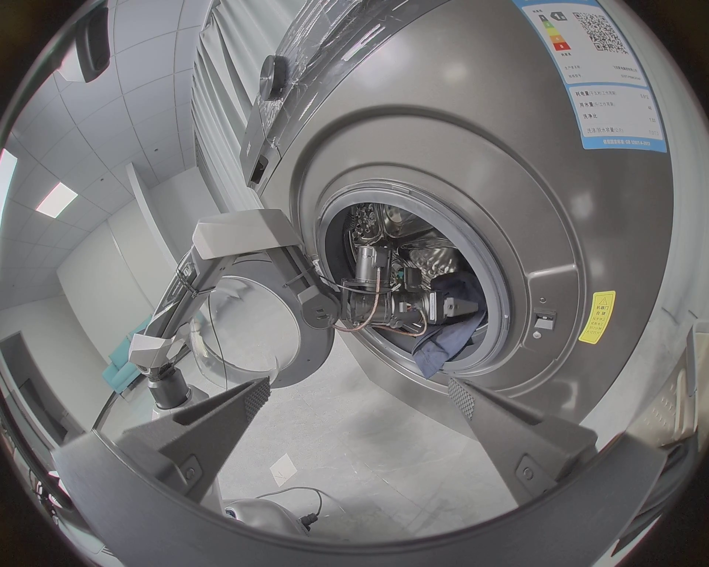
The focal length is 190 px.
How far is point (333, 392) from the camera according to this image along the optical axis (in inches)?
28.39

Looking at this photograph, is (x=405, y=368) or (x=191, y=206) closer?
(x=405, y=368)

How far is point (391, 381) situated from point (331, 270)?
14.66 inches

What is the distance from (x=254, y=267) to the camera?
14.77 inches

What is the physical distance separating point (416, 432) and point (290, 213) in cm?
65.4

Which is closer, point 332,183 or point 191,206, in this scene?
point 332,183

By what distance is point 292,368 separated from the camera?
1.632 feet

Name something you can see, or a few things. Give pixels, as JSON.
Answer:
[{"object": "navy garment", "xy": [447, 341]}]

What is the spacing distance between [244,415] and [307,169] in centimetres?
28.0

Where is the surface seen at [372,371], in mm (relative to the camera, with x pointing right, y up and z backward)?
(55, -286, -589)

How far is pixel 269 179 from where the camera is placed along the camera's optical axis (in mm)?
314

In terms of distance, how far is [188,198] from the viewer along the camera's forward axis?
2.545 metres

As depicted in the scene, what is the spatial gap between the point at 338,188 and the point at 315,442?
753mm

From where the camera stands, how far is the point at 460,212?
143mm

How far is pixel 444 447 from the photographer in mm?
385

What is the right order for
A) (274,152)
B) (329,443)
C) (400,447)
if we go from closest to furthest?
(274,152) → (400,447) → (329,443)

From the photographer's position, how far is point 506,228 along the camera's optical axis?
122 mm

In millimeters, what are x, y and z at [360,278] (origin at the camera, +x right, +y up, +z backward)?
(8, 7, -283)
